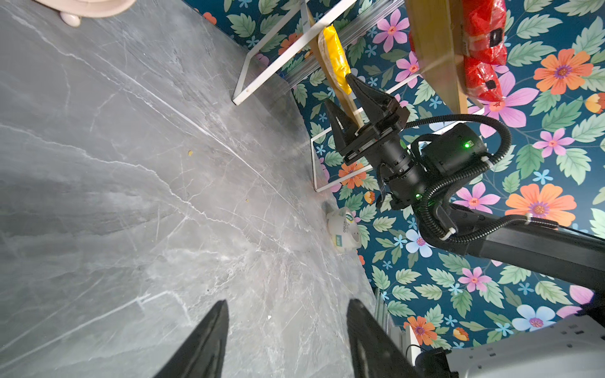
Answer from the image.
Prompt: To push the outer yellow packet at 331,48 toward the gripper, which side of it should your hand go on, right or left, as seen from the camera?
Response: right

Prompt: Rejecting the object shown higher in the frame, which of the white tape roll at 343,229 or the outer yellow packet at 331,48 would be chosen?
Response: the white tape roll

